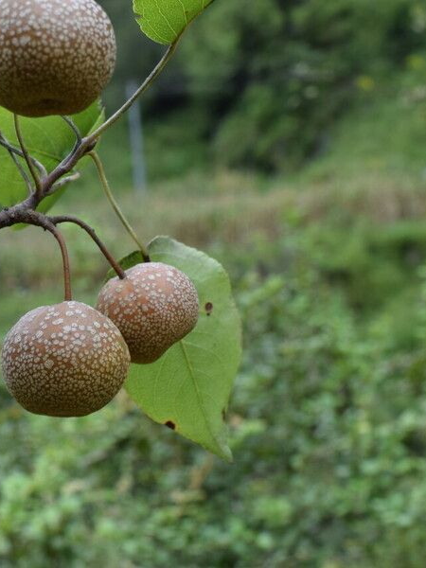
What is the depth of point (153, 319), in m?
0.300
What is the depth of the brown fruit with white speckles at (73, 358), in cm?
28.1
